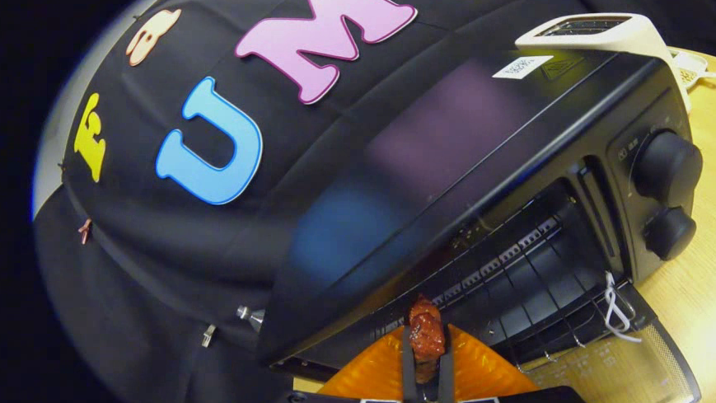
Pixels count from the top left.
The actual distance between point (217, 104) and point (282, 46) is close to 21.1 centimetres.
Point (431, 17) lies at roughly 44.4 centimetres from the camera.
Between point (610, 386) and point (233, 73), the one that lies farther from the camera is point (233, 73).
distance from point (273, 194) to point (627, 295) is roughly 67.5 centimetres
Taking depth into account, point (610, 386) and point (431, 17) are 72.5 centimetres apart.
